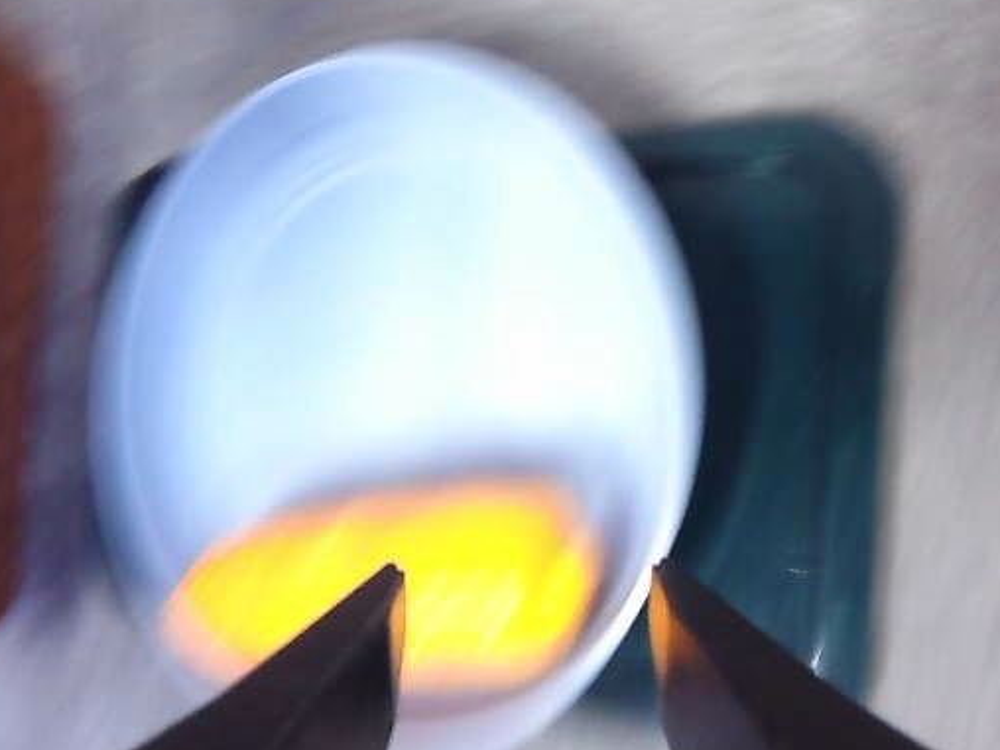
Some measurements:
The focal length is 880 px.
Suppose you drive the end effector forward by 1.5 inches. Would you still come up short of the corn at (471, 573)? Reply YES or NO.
YES
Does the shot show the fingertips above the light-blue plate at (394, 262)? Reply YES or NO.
NO.
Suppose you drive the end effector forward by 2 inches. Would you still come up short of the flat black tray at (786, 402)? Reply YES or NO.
YES
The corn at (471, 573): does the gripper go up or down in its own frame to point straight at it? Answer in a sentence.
For pointing at the corn at (471, 573), the required vertical shift in the gripper frame is down.
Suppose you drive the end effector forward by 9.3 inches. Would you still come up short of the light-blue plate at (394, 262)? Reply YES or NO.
NO
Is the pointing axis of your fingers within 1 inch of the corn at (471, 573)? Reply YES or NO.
NO
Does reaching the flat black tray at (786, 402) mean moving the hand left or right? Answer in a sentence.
Compared with the jaws, the flat black tray at (786, 402) is off to the right.
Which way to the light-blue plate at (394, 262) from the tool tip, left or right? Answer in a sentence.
Horizontally, the light-blue plate at (394, 262) is offset from the gripper to the left.
